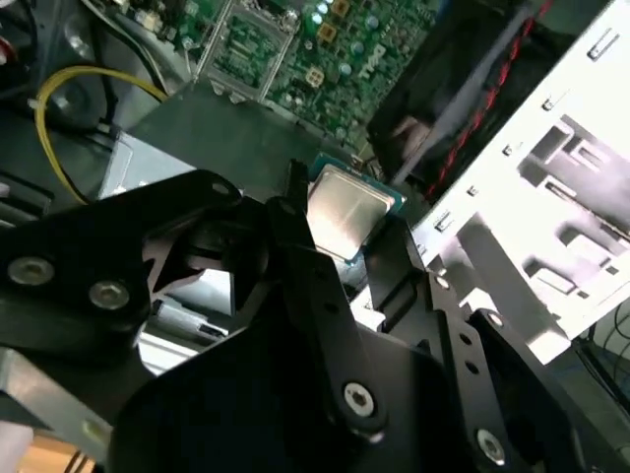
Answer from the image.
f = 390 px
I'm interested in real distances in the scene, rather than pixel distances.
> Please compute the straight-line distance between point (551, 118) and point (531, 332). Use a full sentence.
Between point (551, 118) and point (531, 332), the distance is 17.3 centimeters.
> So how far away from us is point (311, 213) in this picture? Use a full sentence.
The distance from the camera to point (311, 213) is 15.0 centimeters.
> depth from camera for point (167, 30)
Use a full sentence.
The picture puts point (167, 30) at a depth of 27.1 centimeters.
